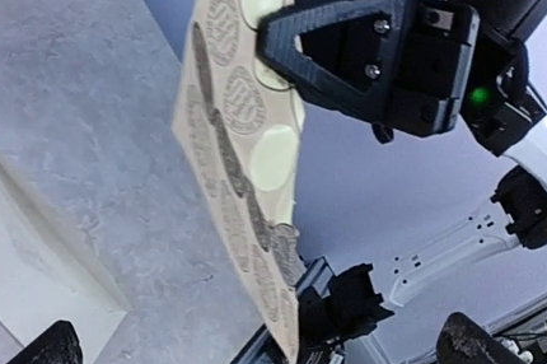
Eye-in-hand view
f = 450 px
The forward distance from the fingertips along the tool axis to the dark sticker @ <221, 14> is three inches.
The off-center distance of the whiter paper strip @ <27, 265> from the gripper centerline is eight inches left.
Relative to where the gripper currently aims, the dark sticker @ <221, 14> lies zero inches left and two inches up.
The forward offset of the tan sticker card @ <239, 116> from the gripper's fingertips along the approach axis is three inches.
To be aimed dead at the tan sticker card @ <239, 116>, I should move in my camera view up.
